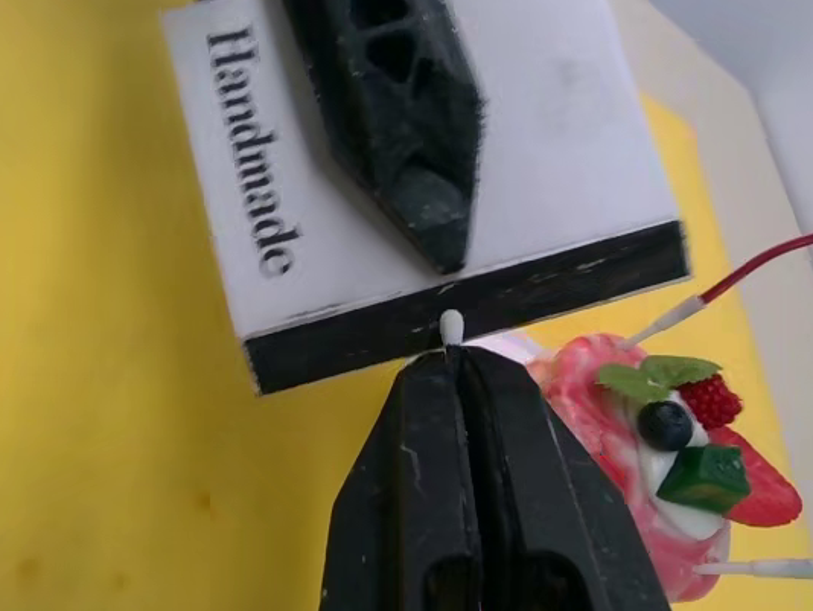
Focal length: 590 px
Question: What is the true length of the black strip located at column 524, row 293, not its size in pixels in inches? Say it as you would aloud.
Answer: Three inches

